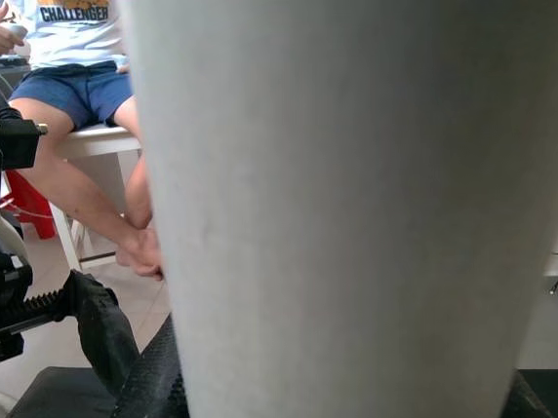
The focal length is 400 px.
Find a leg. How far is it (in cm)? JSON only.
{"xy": [348, 213], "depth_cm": 4.6}
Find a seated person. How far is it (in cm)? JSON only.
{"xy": [75, 97], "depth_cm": 94.5}
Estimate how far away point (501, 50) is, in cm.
4.0
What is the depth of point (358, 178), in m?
0.04
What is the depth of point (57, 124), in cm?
89.9
